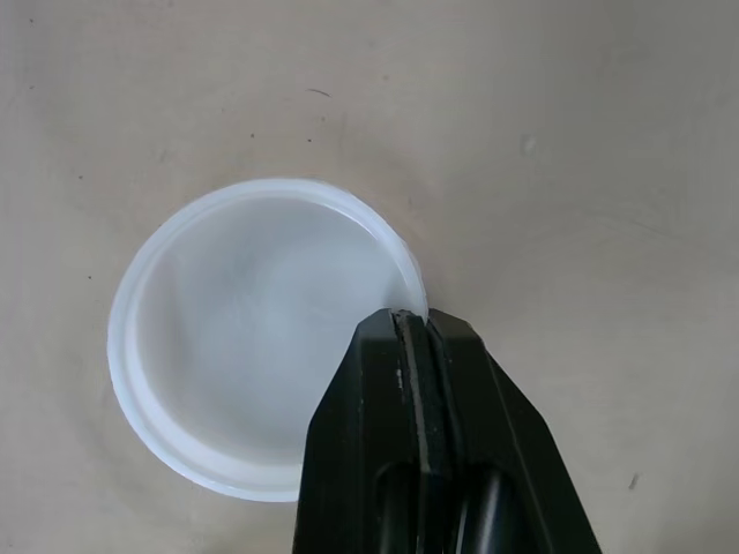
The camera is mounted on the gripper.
distance camera the spot at pixel (426, 410)
(Unit: mm) Number only.
64
So how far away from us is the spot at pixel (430, 185) in this picture? (Unit: mm) Number only.
96
What's the depth to the spot at pixel (132, 344)? (Unit: mm) Number only.
96
What's the camera's distance to the spot at pixel (307, 270)? (Unit: mm) Number only.
104
